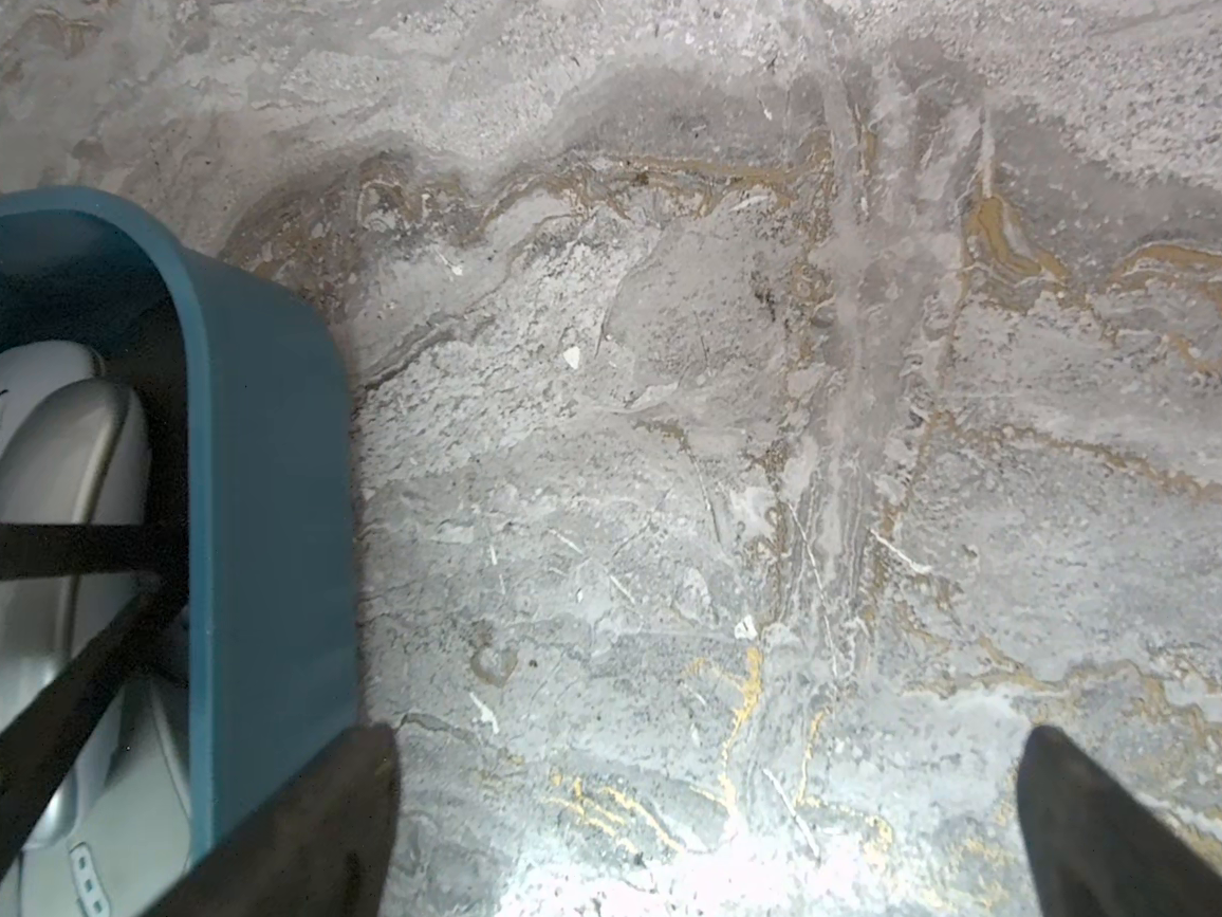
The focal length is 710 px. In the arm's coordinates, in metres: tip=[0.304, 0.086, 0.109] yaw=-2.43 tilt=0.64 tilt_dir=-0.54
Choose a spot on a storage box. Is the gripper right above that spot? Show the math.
Storage box: at (258, 501)
Spot straight below the gripper: (798, 612)
Offset right in the image ≈ -0.123 m
Offset up in the image ≈ 0.027 m
Image right, in the arm's axes = (cos(yaw), sin(yaw)) = (cos(-2.43), sin(-2.43)) = (-0.757, -0.653)
Image up, in the arm's axes = (-sin(yaw), cos(yaw)) = (0.653, -0.757)
Move = offset right × image right + offset up × image up = -0.123 × (-0.757, -0.653) + 0.027 × (0.653, -0.757) = (0.111, 0.060) m
Target = tip + move = (0.304, 0.086) + (0.111, 0.060) = (0.415, 0.146) m
Distance to move = √(0.111² + 0.060²) = 0.126 m
Lined up (within 0.02 m)? 0.126 ≥ 0.02, so no
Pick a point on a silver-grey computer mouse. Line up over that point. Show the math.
Silver-grey computer mouse: at (62, 448)
Spot straight below the gripper: (798, 612)
Offset right in the image ≈ -0.193 m
Offset up in the image ≈ 0.040 m
Image right, in the arm's axes = (cos(yaw), sin(yaw)) = (cos(-2.43), sin(-2.43)) = (-0.757, -0.653)
Image up, in the arm's axes = (-sin(yaw), cos(yaw)) = (0.653, -0.757)
Move = offset right × image right + offset up × image up = -0.193 × (-0.757, -0.653) + 0.040 × (0.653, -0.757) = (0.172, 0.096) m
Target = tip + move = (0.304, 0.086) + (0.172, 0.096) = (0.476, 0.182) m
Distance to move = √(0.172² + 0.096²) = 0.197 m
Lined up before the move (within 0.02 m)? 0.197 ≥ 0.02, so no
